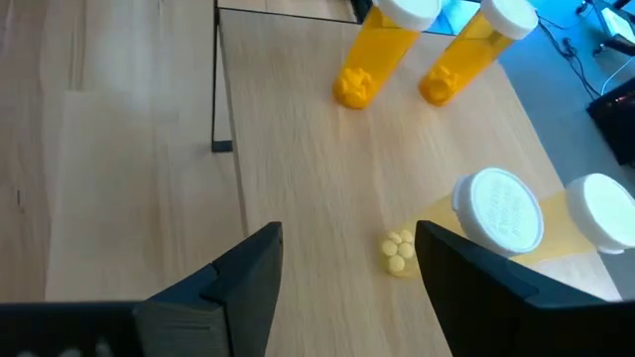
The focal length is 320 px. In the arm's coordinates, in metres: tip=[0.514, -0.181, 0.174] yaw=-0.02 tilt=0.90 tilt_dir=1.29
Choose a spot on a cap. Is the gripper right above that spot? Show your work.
Cap: at (600, 203)
Spot straight below the gripper: (327, 255)
Offset right in the image ≈ 0.073 m
Offset up in the image ≈ 0.007 m
Image right, in the arm's axes = (cos(yaw), sin(yaw)) = (cos(-0.02), sin(-0.02)) = (1.000, -0.020)
Image up, in the arm's axes = (-sin(yaw), cos(yaw)) = (0.020, 1.000)
Move = offset right × image right + offset up × image up = 0.073 × (1.000, -0.020) + 0.007 × (0.020, 1.000) = (0.073, 0.006) m
Goal = tip + move = (0.514, -0.181) + (0.073, 0.006) = (0.587, -0.175) m
Length of the move = √(0.073² + 0.006²) = 0.073 m
Lined up (within 0.02 m)? 0.073 ≥ 0.02, so no
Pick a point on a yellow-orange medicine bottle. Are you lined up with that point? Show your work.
Yellow-orange medicine bottle: at (398, 18)
Spot straight below the gripper: (327, 255)
Offset right in the image ≈ 0.007 m
Offset up in the image ≈ 0.075 m
Image right, in the arm's axes = (cos(yaw), sin(yaw)) = (cos(-0.02), sin(-0.02)) = (1.000, -0.020)
Image up, in the arm's axes = (-sin(yaw), cos(yaw)) = (0.020, 1.000)
Move = offset right × image right + offset up × image up = 0.007 × (1.000, -0.020) + 0.075 × (0.020, 1.000) = (0.009, 0.075) m
Goal = tip + move = (0.514, -0.181) + (0.009, 0.075) = (0.523, -0.106) m
Length of the move = √(0.009² + 0.075²) = 0.076 m
Lined up (within 0.02 m)? 0.076 ≥ 0.02, so no
